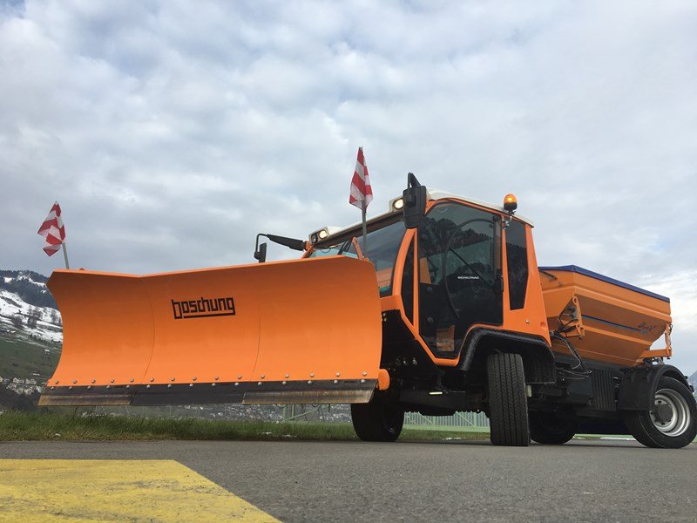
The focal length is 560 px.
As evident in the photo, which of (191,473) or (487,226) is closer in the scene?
(191,473)

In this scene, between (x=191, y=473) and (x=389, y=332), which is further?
(x=389, y=332)

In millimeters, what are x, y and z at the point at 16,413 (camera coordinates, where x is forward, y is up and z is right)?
(5371, -1454, -3171)

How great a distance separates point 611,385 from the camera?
24.3 feet

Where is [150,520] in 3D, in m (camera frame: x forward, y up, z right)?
(1.64, -0.76, -0.58)

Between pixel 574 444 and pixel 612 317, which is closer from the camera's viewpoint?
pixel 612 317

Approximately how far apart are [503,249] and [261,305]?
2.66 metres

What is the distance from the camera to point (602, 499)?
2.22 meters

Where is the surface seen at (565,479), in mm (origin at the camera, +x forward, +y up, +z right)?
(2734, -1063, 1054)

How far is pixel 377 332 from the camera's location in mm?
4805

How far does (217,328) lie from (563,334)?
162 inches

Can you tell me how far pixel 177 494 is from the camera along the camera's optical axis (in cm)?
203

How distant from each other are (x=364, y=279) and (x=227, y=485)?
2780 mm

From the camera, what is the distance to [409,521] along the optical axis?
5.61 feet

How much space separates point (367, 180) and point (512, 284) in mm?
1908

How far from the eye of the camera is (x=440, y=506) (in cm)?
194

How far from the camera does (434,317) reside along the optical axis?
5.30 metres

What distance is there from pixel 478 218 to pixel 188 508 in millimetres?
4789

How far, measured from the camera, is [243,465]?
2873 millimetres

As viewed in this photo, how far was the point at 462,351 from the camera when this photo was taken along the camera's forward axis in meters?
5.34

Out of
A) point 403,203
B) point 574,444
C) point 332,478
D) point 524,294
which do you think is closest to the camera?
point 332,478

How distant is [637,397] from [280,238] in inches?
198

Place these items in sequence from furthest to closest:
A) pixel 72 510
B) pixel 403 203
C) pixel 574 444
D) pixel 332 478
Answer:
1. pixel 574 444
2. pixel 403 203
3. pixel 332 478
4. pixel 72 510
